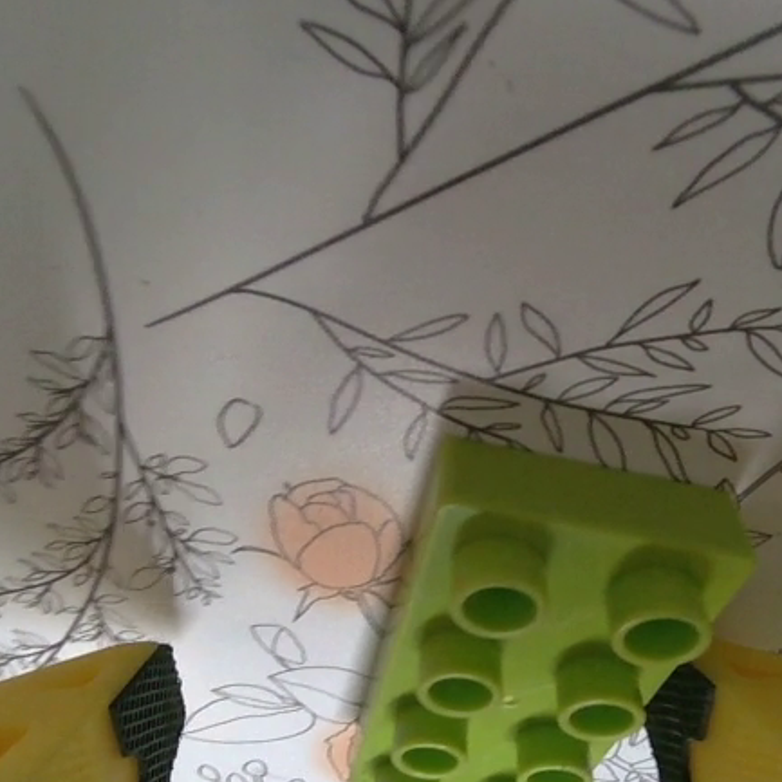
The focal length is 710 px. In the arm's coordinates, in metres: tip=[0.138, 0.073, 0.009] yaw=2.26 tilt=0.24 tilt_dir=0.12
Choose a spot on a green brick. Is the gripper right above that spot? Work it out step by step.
Green brick: pixel (560, 638)
Going straight down, the gripper lands at: (411, 669)
Gap right in the picture ≈ 0.017 m
Gap up in the picture ≈ 0.019 m
Picture right, in the arm's axes = (cos(yaw), sin(yaw)) = (cos(2.26), sin(2.26)) = (-0.636, 0.772)
Picture up, in the arm's axes = (-sin(yaw), cos(yaw)) = (-0.772, -0.636)
Move = gap right × picture right + gap up × picture up = 0.017 × (-0.636, 0.772) + 0.019 × (-0.772, -0.636) = (-0.025, 0.001) m
Target = tip + move = (0.138, 0.073) + (-0.025, 0.001) = (0.113, 0.074) m
Length of the move = √((-0.025)² + 0.001²) = 0.025 m
Lined up (within 0.02 m)? 0.025 ≥ 0.02, so no
